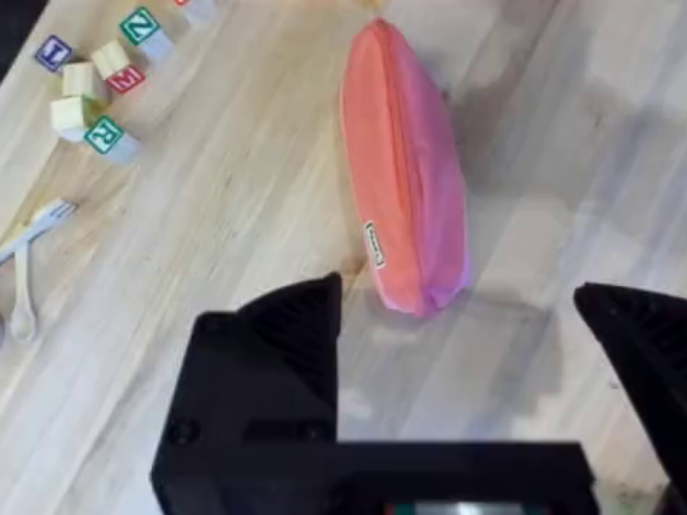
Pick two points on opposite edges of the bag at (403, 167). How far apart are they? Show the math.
Physical size ~ 8.1 cm
Edge pixels: (352, 179), (456, 156)
Size in the image = sqrt((456 - 352)**2 + (179 - 156)**2) = 107 px
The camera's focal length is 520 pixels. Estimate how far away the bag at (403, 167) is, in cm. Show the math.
Depth = focal length * physical size / size in the image = 520 * 8.1 / 107 = 39.4 cm
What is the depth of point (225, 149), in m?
0.484
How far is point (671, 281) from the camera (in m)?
0.419
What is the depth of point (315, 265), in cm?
45.7
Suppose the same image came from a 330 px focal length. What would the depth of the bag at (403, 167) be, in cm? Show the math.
Depth = focal length * physical size / size in the image = 330 * 8.1 / 107 = 25.0 cm
